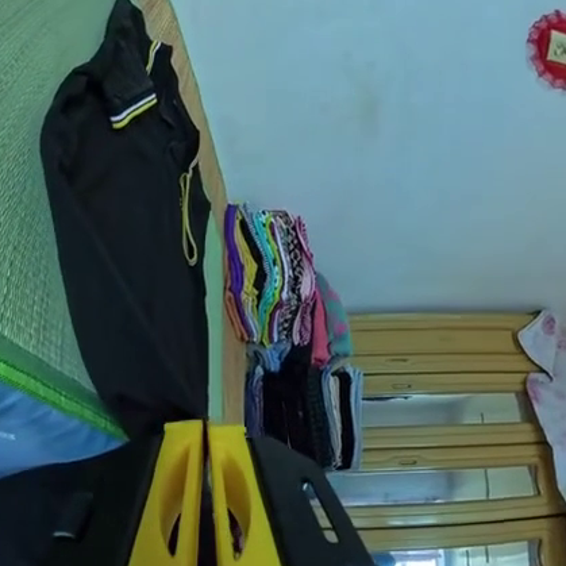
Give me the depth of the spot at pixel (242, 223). Its depth is about 1.477 m.
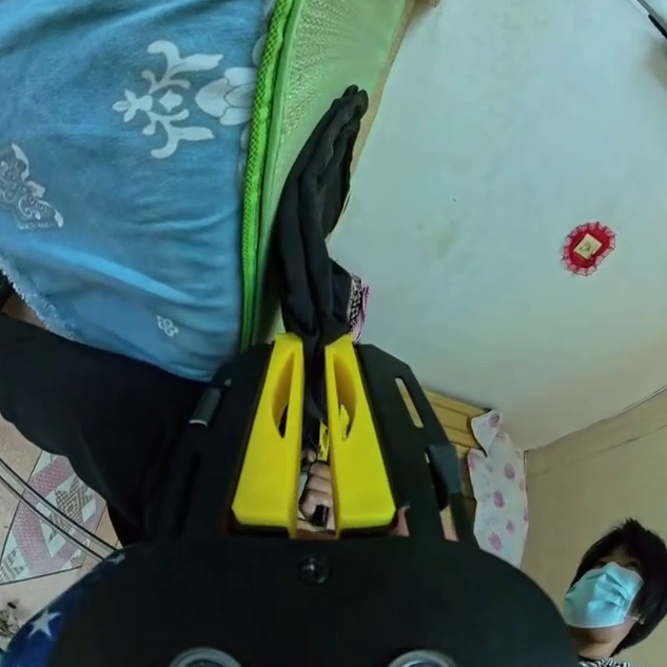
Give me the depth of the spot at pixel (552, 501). Its depth is about 2.298 m.
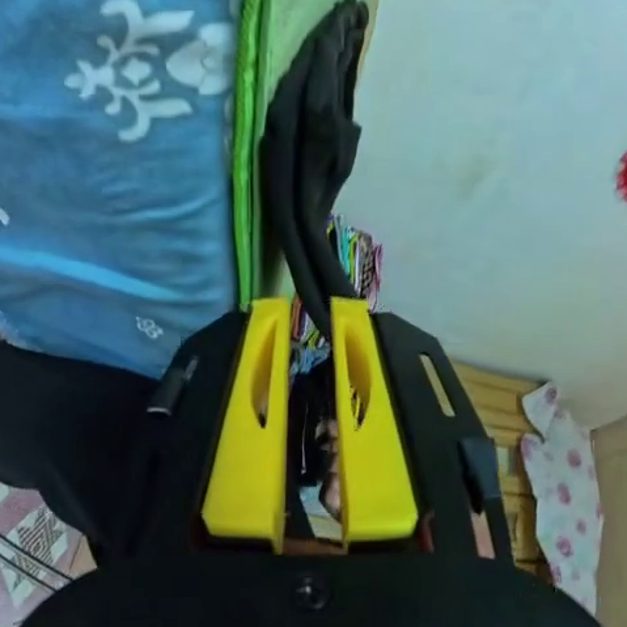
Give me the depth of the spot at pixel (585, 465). Its depth is about 2.054 m.
